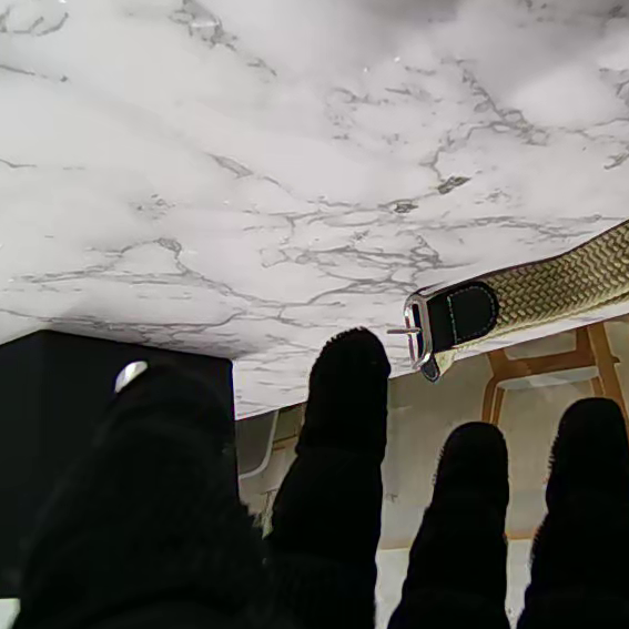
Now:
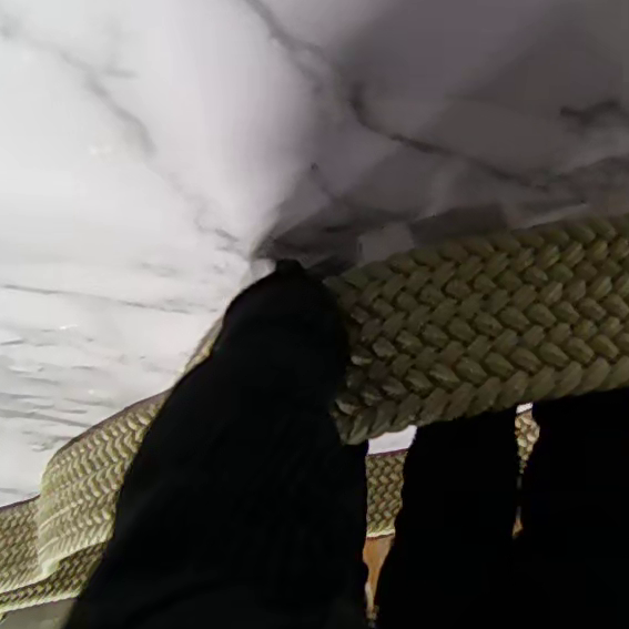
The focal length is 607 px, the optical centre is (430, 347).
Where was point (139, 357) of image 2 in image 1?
out of view
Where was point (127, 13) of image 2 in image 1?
out of view
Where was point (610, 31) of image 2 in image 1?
out of view
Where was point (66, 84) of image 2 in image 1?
out of view
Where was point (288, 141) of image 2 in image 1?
out of view
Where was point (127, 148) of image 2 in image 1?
out of view
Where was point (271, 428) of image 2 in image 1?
on the gripper
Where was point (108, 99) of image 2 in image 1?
out of view
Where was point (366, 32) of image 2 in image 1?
out of view
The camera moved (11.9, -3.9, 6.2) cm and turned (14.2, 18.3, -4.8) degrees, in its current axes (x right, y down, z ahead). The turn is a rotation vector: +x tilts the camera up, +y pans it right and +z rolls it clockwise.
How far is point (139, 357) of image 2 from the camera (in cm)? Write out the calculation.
In image 1: out of view, so can't triangulate
Estimated depth ≈ 14.6 cm
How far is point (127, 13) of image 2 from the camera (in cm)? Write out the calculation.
In image 1: out of view, so can't triangulate
Estimated depth ≈ 6.8 cm
